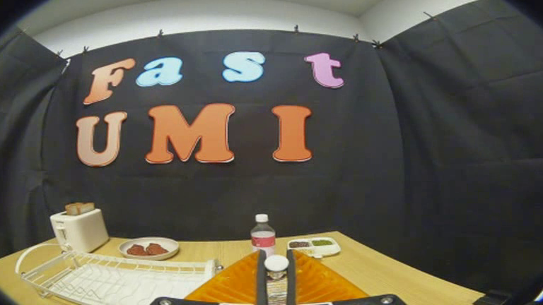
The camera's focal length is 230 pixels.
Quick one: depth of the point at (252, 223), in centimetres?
80.7
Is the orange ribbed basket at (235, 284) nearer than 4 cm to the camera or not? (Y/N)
N
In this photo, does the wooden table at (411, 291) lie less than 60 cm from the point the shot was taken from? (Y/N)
Y
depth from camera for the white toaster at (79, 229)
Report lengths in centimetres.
45.9
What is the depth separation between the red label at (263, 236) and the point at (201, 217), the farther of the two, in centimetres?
27.4
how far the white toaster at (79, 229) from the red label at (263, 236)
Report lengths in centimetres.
54.3
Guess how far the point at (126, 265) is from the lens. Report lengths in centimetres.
45.7
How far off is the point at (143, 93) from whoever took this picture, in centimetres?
82.0
